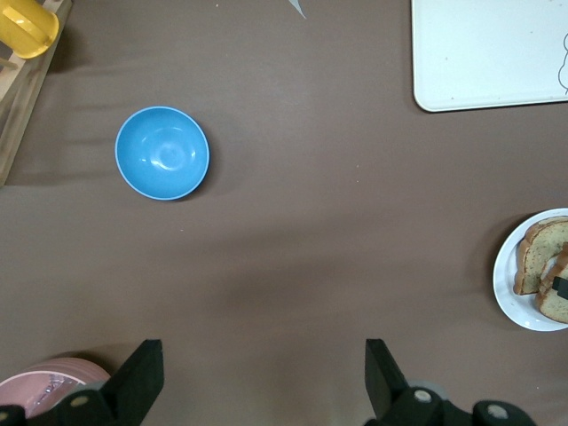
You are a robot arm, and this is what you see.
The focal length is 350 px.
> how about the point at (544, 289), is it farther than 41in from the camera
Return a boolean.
False
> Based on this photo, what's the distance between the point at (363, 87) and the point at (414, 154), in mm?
Roughly 139mm
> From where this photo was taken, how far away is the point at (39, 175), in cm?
Roughly 54.2cm
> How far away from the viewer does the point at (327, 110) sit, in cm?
Roughly 54.9cm
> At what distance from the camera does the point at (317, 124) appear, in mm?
Roughly 552mm
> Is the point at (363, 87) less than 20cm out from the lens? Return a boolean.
False
